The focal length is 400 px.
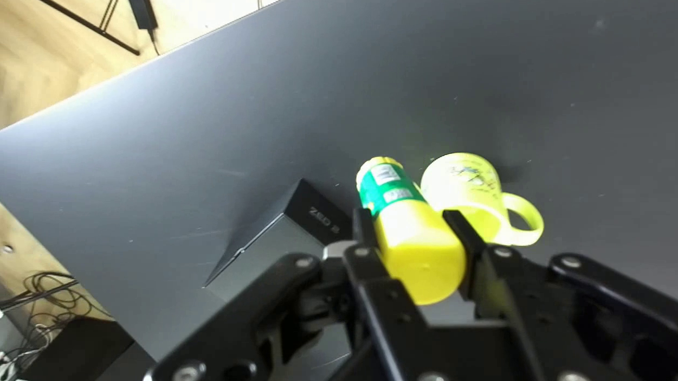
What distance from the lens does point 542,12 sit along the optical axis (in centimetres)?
34.8

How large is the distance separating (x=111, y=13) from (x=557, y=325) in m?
1.55

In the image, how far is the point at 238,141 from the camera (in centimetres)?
49.4

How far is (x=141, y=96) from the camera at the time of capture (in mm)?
489

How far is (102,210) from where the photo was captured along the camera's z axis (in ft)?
2.06

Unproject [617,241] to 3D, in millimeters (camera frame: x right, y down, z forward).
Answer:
(322, 59, 460)

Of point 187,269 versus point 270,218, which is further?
point 187,269

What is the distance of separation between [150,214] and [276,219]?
27.1 cm

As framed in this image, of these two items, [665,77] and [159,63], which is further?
[159,63]

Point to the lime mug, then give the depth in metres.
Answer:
(462, 181), 0.388 metres

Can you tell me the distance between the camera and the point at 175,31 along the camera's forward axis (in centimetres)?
129.6

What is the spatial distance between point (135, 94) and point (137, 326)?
1.773ft

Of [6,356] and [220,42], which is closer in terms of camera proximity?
[220,42]

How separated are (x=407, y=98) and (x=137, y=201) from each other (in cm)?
43.3

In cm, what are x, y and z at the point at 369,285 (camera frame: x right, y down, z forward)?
(0.8, 2.4, 10.2)

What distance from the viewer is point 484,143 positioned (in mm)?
426

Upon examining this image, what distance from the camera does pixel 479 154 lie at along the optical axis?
1.426 ft

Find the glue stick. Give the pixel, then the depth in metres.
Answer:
[414, 238], 0.141 metres

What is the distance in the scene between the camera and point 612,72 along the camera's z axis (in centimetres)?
36.3
